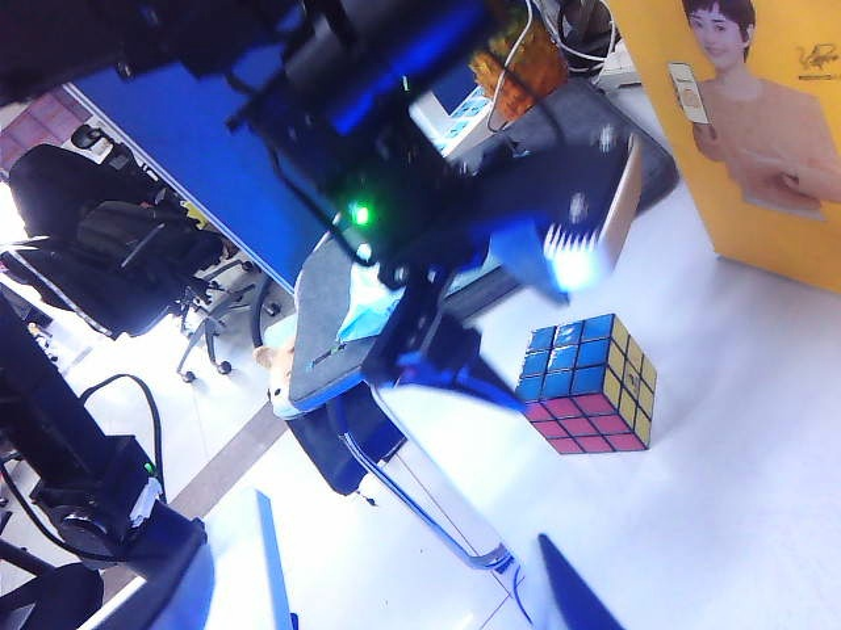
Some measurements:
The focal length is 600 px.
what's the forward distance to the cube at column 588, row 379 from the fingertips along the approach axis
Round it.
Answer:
Roughly 0.20 meters.
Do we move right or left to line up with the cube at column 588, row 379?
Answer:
I'm going with right.
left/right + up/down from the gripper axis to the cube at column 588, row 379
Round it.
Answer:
You'd move 0.09 meters right and 0.12 meters down.
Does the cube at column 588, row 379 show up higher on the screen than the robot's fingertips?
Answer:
Yes.
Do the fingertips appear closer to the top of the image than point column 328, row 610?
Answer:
Yes.
